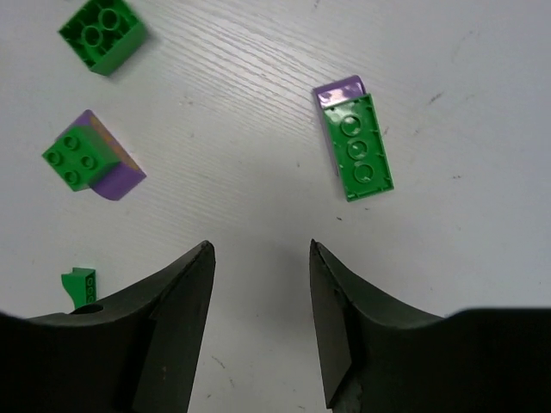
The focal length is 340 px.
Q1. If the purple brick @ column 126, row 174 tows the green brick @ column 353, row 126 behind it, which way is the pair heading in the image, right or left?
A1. Left

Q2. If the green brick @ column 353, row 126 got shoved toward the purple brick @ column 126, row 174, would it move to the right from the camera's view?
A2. No

